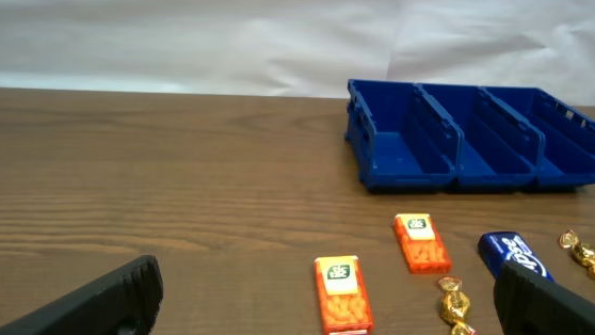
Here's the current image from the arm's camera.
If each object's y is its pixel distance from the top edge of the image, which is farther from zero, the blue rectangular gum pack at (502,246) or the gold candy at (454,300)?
the gold candy

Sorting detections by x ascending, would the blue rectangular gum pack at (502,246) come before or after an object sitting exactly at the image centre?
after

